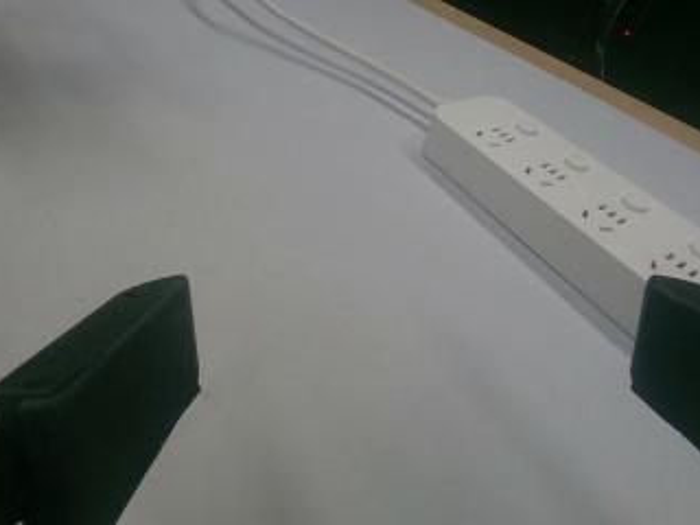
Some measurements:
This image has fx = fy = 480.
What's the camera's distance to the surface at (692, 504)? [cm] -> 17.4 centimetres or so.
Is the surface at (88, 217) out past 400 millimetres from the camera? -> nope
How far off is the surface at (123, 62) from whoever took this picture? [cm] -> Maybe 36.0 centimetres.
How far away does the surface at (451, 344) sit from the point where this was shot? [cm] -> 21.3 centimetres or so.
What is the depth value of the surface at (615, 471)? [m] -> I'd say 0.180 metres.
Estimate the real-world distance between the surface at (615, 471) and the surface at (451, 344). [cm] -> Just about 7.9 centimetres.
